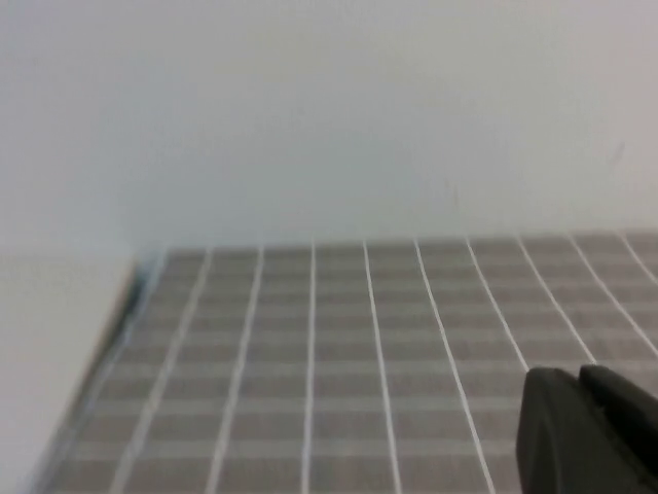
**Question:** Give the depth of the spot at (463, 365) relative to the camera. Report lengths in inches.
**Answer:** ~16.8 inches

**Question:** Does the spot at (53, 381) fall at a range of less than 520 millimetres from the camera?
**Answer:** Yes

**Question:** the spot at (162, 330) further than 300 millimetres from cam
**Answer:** Yes

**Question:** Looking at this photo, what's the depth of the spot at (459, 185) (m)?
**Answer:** ~0.584 metres

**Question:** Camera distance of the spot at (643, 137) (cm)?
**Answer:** ~57.0 centimetres

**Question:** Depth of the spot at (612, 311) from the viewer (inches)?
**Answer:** ~19.3 inches

